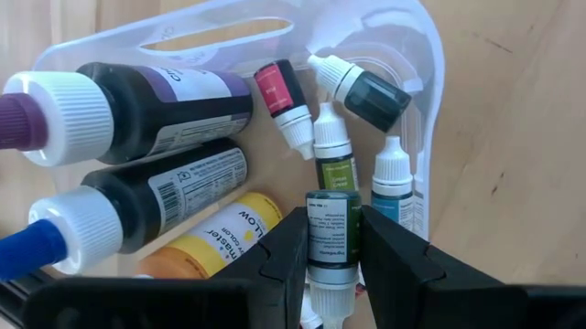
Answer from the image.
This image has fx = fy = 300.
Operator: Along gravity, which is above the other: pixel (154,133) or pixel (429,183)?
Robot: pixel (154,133)
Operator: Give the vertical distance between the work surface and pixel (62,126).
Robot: 9.9 centimetres
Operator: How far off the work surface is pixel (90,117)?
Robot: 9.3 centimetres
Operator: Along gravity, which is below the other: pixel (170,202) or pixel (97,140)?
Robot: pixel (170,202)
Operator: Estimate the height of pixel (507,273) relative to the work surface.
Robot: 0.0 centimetres
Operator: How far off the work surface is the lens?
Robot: 15.1 centimetres
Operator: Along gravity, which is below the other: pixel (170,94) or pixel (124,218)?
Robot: pixel (170,94)
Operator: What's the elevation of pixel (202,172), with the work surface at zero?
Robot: 4.5 centimetres
